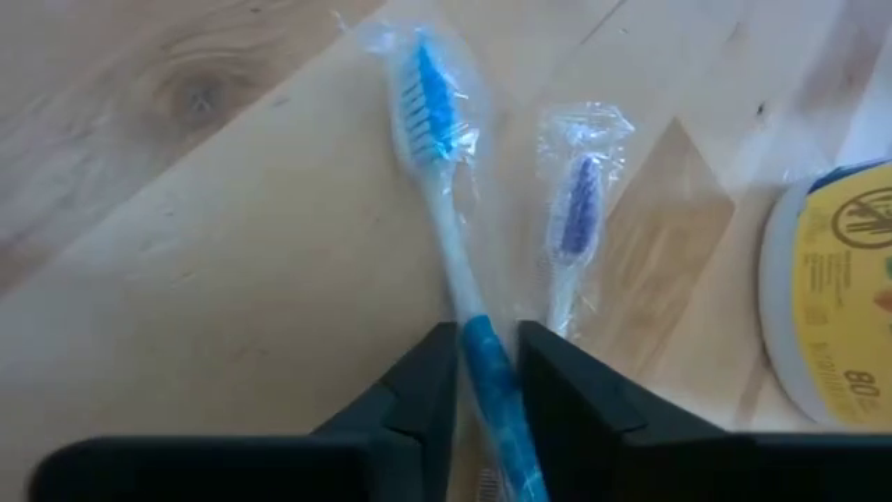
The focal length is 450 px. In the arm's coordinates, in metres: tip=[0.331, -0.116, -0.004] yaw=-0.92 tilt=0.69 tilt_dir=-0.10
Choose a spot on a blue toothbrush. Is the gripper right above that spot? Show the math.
Blue toothbrush: at (449, 222)
Where the gripper would land: (487, 333)
Gap right in the image ≈ -0.011 m
Gap up in the image ≈ 0.027 m
Image right, in the arm's axes = (cos(yaw), sin(yaw)) = (cos(-0.92), sin(-0.92)) = (0.606, -0.796)
Image up, in the arm's axes = (-sin(yaw), cos(yaw)) = (0.796, 0.606)
Move = gap right × image right + gap up × image up = -0.011 × (0.606, -0.796) + 0.027 × (0.796, 0.606) = (0.015, 0.025) m
New position = tip + move = (0.331, -0.116) + (0.015, 0.025) = (0.346, -0.091) m
Distance to move = √(0.015² + 0.025²) = 0.029 m
Lined up (within 0.02 m)? 0.029 ≥ 0.02, so no
